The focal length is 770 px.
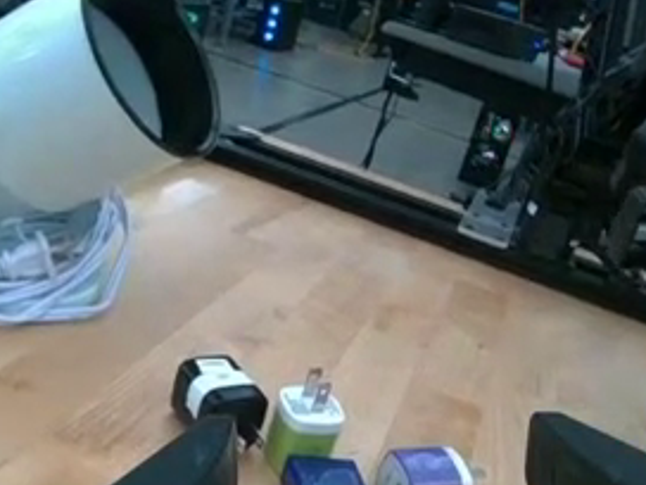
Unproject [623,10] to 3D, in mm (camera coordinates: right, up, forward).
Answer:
(256, 197, 679)

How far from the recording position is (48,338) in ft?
1.372

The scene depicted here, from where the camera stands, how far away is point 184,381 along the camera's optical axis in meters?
0.371

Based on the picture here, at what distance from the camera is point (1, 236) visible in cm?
42.3

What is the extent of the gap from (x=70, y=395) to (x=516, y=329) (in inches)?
14.40

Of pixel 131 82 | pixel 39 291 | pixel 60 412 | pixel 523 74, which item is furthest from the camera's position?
pixel 523 74

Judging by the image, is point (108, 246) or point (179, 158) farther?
point (108, 246)

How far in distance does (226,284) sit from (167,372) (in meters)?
0.129

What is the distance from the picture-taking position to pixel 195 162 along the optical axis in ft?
2.557

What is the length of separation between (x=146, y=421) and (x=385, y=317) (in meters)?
0.234

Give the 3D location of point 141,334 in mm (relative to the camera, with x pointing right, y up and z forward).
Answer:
(-107, -54, 448)

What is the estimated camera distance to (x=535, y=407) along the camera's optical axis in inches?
19.69

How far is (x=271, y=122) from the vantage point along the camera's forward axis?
4.300 meters

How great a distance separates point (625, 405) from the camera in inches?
21.14

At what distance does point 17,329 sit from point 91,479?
125 mm

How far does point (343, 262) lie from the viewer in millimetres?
640

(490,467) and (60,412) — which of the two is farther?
(490,467)

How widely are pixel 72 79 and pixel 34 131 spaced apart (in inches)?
1.47

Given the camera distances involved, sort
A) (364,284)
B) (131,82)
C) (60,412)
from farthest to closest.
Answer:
(364,284) → (131,82) → (60,412)

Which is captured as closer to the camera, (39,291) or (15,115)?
(15,115)

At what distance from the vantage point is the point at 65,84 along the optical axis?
363 millimetres

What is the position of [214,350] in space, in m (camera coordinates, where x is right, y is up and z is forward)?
(-0.064, -0.065, 0.454)

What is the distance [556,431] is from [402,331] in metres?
0.456
